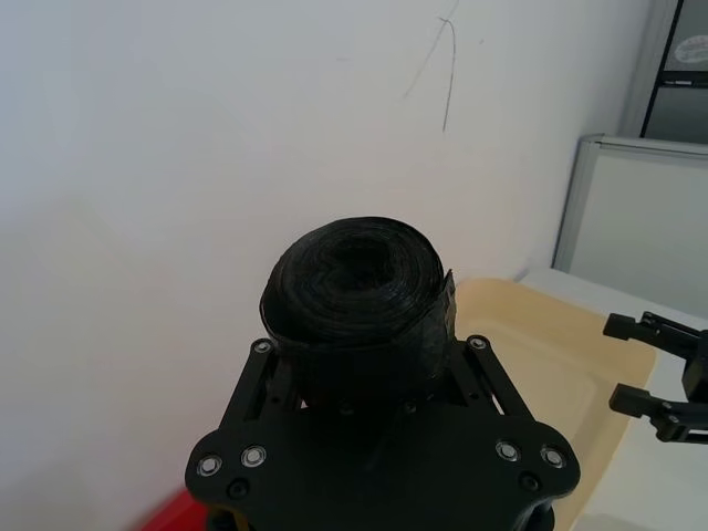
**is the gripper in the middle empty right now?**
no, it's holding something

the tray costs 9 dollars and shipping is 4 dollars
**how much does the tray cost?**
the tray costs 9 dollars.

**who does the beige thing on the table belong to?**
i can't tell who owns it from a photo.

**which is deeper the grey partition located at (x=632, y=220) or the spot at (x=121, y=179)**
grey partition located at (x=632, y=220)

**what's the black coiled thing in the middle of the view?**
it's a roll of thin black material, maybe plastic bags.

